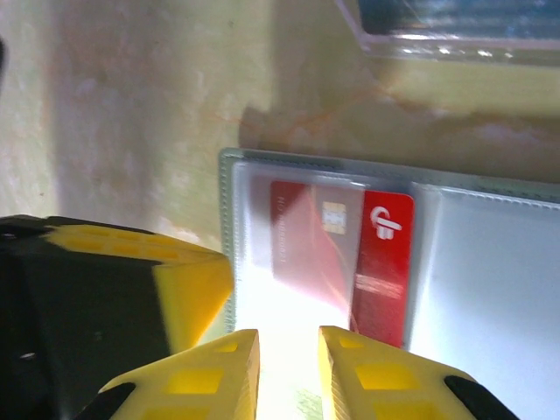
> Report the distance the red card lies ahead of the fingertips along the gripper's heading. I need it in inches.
1.1 inches.
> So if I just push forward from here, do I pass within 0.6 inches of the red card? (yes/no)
No.
